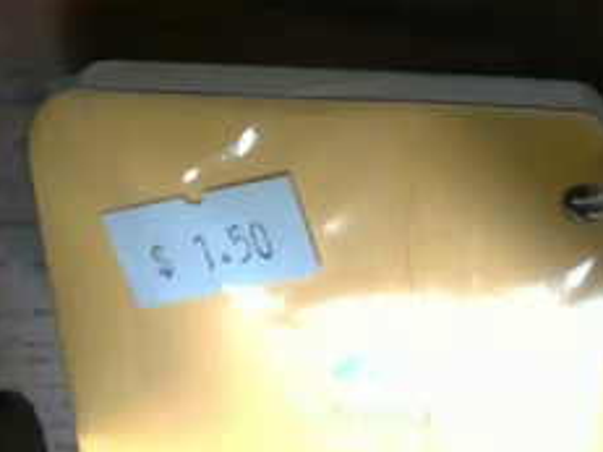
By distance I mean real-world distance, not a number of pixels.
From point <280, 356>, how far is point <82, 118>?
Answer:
Straight line: 3 cm.
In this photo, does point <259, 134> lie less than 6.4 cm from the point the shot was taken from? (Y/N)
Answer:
N.
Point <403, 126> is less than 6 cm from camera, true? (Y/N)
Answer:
N.
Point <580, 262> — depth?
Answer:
The depth is 9 cm.
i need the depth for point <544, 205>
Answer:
It's about 9 cm away.
